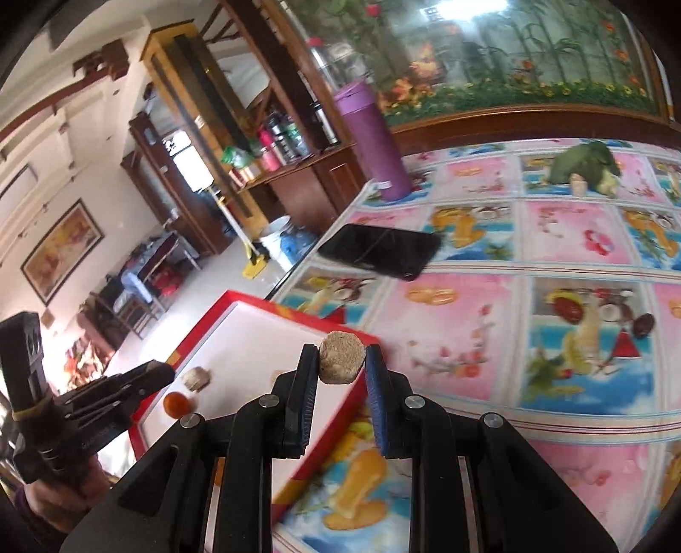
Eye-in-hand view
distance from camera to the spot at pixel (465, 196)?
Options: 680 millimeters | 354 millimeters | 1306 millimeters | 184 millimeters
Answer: 354 millimeters
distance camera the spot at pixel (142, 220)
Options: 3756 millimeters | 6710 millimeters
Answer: 3756 millimeters
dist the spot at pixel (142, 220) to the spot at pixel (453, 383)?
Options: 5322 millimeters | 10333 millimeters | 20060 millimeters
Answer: 5322 millimeters
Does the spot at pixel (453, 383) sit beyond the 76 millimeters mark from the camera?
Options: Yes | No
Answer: Yes
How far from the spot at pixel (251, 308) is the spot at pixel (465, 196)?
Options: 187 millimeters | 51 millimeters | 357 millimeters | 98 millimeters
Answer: 357 millimeters
